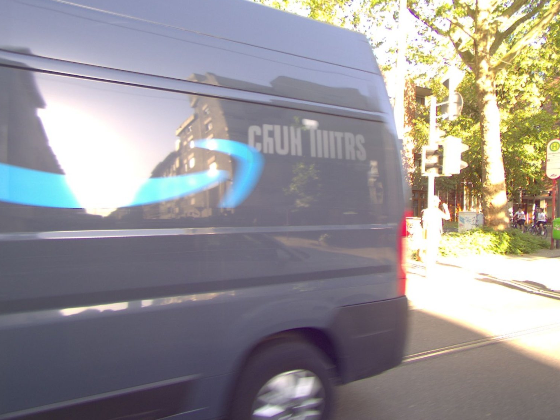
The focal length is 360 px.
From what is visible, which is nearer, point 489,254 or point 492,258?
point 492,258

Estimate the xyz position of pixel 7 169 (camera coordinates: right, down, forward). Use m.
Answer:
(-1.10, -0.16, 1.49)

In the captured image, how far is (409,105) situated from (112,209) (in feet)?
6.72

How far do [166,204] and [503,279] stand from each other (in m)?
8.19

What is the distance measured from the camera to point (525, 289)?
7.12 metres

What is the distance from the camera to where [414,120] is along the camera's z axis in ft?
8.48

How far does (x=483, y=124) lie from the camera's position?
41.4 feet

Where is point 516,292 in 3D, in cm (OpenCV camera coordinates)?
(449, 150, 686)

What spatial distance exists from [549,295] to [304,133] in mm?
6958

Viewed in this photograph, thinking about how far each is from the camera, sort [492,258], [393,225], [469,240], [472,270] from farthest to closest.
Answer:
[469,240]
[492,258]
[472,270]
[393,225]

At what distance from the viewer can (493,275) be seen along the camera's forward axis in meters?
8.18

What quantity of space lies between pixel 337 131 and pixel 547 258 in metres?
10.8

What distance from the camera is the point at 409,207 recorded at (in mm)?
2509

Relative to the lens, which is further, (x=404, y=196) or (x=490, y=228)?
(x=490, y=228)

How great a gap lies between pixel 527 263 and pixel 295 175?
9896mm

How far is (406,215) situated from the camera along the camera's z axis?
2503 mm

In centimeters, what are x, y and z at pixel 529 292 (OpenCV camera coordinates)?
(467, 148, 677)

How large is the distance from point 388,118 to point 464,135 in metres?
30.1

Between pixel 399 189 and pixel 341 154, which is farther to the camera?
pixel 399 189

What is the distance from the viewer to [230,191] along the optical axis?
1.85 metres

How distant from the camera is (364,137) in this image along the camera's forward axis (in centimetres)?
232

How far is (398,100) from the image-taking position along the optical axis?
2.57m

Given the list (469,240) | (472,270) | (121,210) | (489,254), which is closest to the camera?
(121,210)
